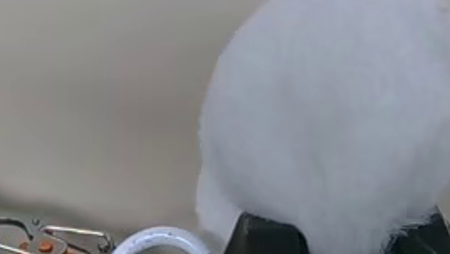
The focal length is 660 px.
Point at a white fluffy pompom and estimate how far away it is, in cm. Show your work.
Position in the image: (345, 96)
Edges: (201, 149), (423, 221)
Span in pixels = sqrt((423 - 201)^2 + (221 - 149)^2) = 233 px
Real span: about 3.1 cm
Depth = focal length * real span / span in pixels = 660 * 3.1 / 233 = 8.8 cm
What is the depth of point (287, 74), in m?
0.085
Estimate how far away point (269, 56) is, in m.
0.087
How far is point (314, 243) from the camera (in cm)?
7.6
